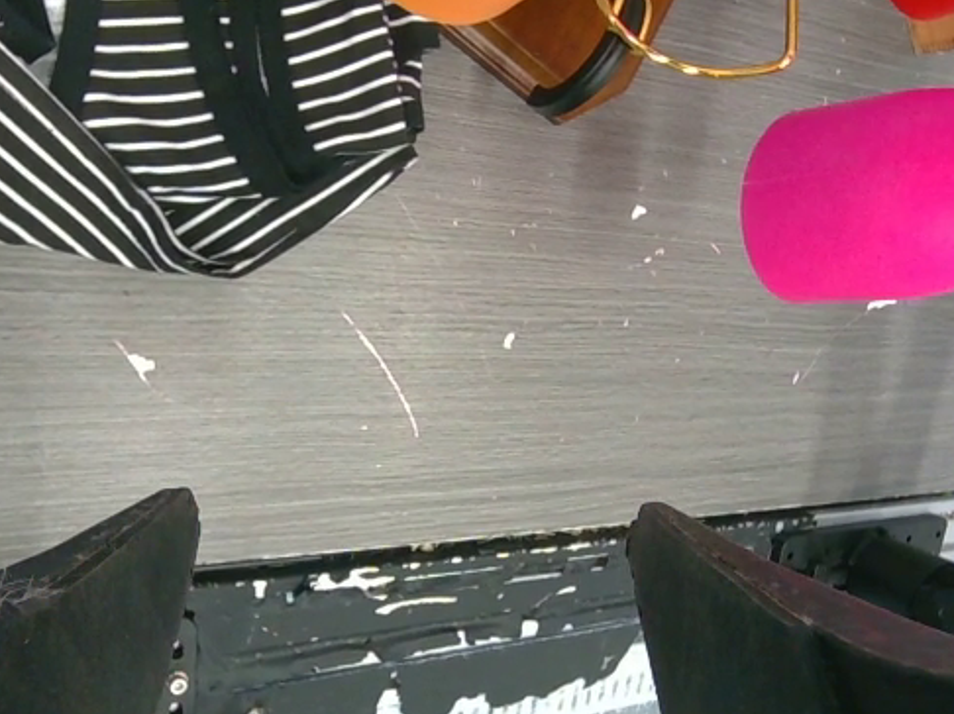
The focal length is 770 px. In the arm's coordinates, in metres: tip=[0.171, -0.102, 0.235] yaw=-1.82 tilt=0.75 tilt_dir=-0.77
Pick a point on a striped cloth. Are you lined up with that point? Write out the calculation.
Striped cloth: pixel (150, 108)
Going straight down, the gripper lands at: (205, 345)
Error right in the image ≈ -0.021 m
Error up in the image ≈ 0.097 m
Image right, in the arm's axes = (cos(yaw), sin(yaw)) = (cos(-1.82), sin(-1.82)) = (-0.247, -0.969)
Image up, in the arm's axes = (-sin(yaw), cos(yaw)) = (0.969, -0.247)
Move = error right × image right + error up × image up = -0.021 × (-0.247, -0.969) + 0.097 × (0.969, -0.247) = (0.099, -0.004) m
New position = tip + move = (0.171, -0.102) + (0.099, -0.004) = (0.270, -0.106) m
Distance to move = √(0.099² + (-0.004)²) = 0.099 m
Lined up (within 0.02 m)? 0.099 ≥ 0.02, so no
